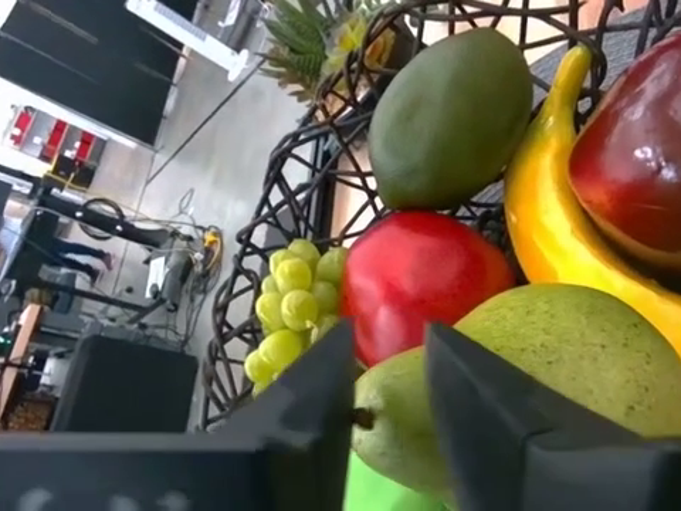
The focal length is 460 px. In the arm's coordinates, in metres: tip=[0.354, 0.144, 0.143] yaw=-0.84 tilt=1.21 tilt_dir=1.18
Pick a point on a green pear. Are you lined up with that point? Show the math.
Green pear: at (562, 328)
Where the gripper would land if lowered straight down: (404, 345)
Offset right in the image ≈ 0.025 m
Offset up in the image ≈ 0.006 m
Image right, in the arm's axes = (cos(yaw), sin(yaw)) = (cos(-0.84), sin(-0.84)) = (0.667, -0.745)
Image up, in the arm's axes = (-sin(yaw), cos(yaw)) = (0.745, 0.667)
Move = offset right * image right + offset up * image up = 0.025 * (0.667, -0.745) + 0.006 * (0.745, 0.667) = (0.021, -0.015) m
Target = tip + move = (0.354, 0.144) + (0.021, -0.015) = (0.375, 0.129) m
Distance to move = sqrt(0.021^2 + (-0.015)^2) = 0.026 m
Lined up (within 0.02 m)? 0.026 >= 0.02, so no
